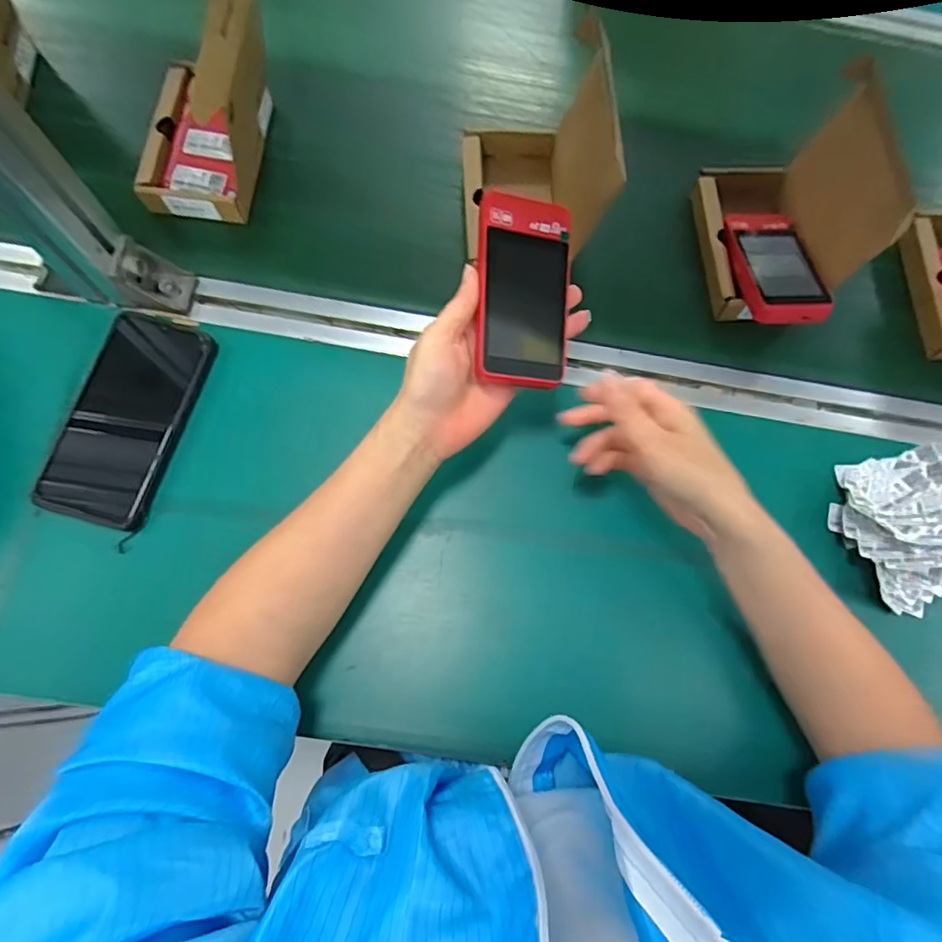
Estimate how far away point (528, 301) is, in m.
0.366
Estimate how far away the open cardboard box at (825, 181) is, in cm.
45.6
